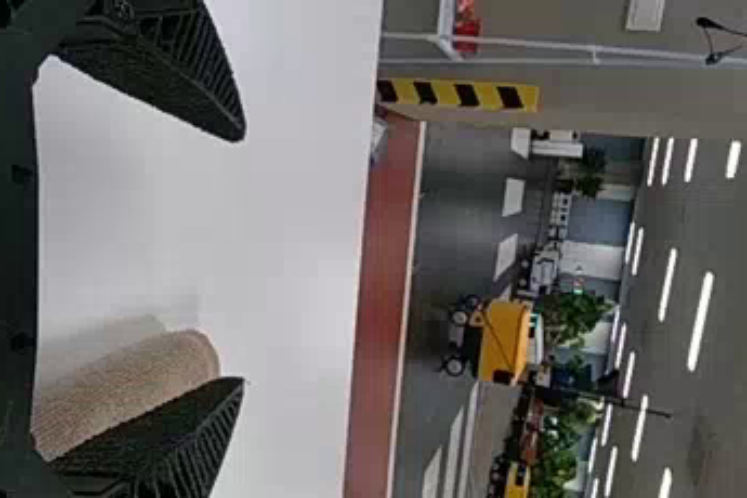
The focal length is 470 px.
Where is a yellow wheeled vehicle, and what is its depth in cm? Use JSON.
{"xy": [490, 345], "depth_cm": 435.8}
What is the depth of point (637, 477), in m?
7.897
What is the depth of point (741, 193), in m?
5.131
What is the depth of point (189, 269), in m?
0.299
